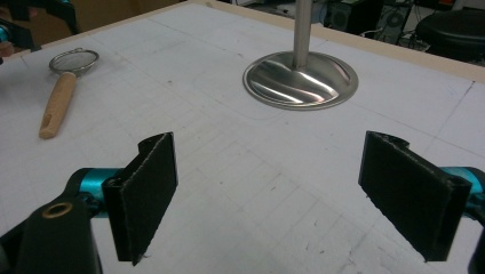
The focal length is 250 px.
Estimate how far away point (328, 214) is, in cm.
18.4
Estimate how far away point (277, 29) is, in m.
0.458
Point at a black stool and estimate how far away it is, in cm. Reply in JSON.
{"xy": [450, 30], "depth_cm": 86.6}
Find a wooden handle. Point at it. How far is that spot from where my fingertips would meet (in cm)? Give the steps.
Where the fingertips would meet: pixel (262, 151), depth ≈ 11.2 cm
Wooden handle: pixel (61, 95), depth ≈ 31.4 cm
Forward = object depth - fingertip depth = 31.4 - 11.2 = 20.2 cm
Right of the fingertips ≈ -23.9 cm
Down from the fingertips ≈ -5.9 cm
Straight-line distance = √(forward² + right² + down²) = √(20.2² + (-23.9)² + (-5.9)²) = 31.8 cm
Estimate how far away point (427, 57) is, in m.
0.351
